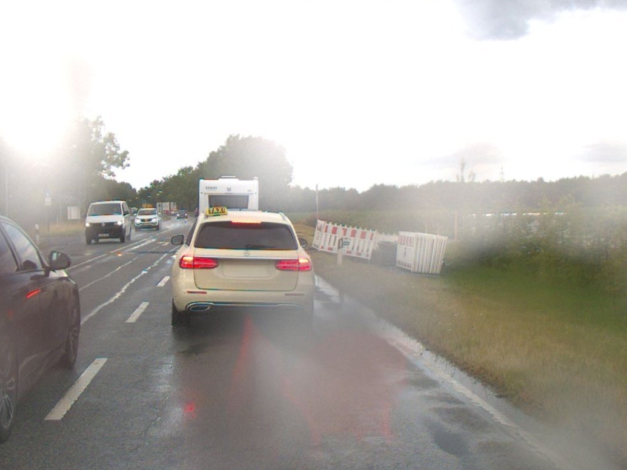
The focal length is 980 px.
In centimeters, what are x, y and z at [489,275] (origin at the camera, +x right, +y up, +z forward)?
(442, -96, 2507)

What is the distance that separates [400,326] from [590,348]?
2.45m

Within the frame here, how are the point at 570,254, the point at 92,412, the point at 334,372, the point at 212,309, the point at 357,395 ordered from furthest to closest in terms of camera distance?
1. the point at 570,254
2. the point at 212,309
3. the point at 334,372
4. the point at 357,395
5. the point at 92,412

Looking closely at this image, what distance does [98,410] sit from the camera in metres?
7.38

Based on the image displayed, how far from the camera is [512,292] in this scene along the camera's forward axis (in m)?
21.5

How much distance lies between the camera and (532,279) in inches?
897

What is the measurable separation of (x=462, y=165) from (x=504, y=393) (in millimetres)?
33759

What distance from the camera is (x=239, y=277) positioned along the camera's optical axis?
38.3ft

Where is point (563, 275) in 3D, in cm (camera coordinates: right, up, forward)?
(532, -82, 2142)

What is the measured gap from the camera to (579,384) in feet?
26.7

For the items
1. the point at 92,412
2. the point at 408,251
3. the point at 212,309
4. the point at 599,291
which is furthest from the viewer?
the point at 408,251

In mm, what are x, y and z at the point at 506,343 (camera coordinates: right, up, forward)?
(2002, -1073, 10427)

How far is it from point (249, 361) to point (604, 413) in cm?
387

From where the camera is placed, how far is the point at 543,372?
341 inches

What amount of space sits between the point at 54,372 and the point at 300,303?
155 inches

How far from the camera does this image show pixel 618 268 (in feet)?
62.4

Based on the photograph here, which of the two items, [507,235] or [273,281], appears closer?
[273,281]

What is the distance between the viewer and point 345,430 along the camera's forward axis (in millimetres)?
6960

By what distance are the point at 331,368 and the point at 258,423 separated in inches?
78.6

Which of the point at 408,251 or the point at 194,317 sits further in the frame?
the point at 408,251

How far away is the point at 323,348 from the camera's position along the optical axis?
36.8 feet

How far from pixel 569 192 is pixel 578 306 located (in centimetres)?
405

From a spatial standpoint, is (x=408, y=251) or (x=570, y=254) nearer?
(x=570, y=254)
